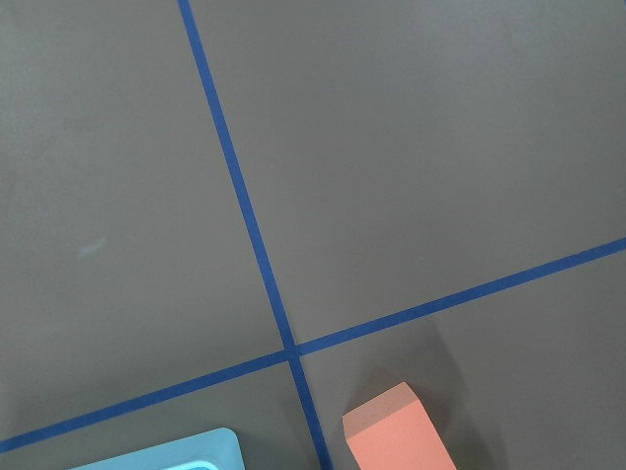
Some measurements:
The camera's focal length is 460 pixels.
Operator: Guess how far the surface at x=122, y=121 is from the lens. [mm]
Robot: 422
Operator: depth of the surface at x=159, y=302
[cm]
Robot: 40.7
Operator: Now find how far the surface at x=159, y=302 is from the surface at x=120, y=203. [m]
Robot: 0.096
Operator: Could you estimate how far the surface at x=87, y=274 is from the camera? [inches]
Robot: 16.1
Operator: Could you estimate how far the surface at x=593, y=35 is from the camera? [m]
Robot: 0.430
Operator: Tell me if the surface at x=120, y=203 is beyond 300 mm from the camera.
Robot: yes
